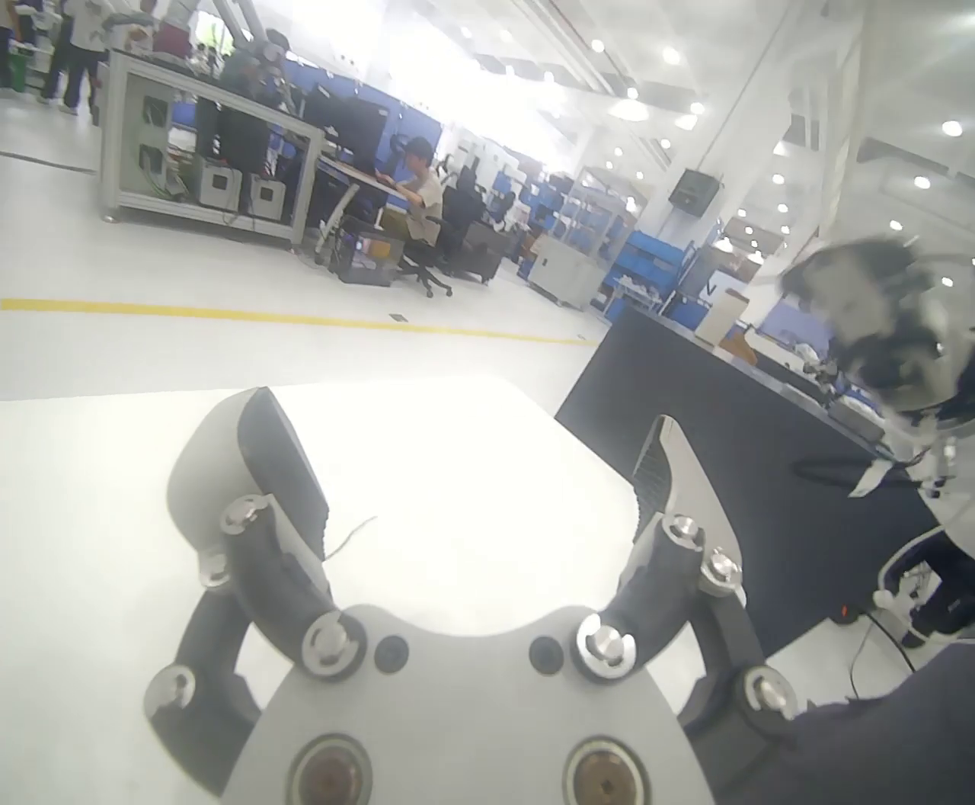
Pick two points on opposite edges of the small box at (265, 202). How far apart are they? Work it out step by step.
Physical size ~ 27.3 cm
Opposite edges: (264, 218), (269, 179)
Size in pixels = sqrt((269 - 264)**2 + (218 - 179)**2) = 39 px
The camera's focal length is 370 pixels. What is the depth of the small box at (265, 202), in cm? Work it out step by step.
Distance from the camera = focal length * physical size / size in pixels = 370 * 27.3 / 39 = 259.0 cm
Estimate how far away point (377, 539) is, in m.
0.37
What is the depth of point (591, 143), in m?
6.38
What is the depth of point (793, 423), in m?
0.70
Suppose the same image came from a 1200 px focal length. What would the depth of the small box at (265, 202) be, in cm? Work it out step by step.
Distance from the camera = focal length * physical size / size in pixels = 1200 * 27.3 / 39 = 840.0 cm
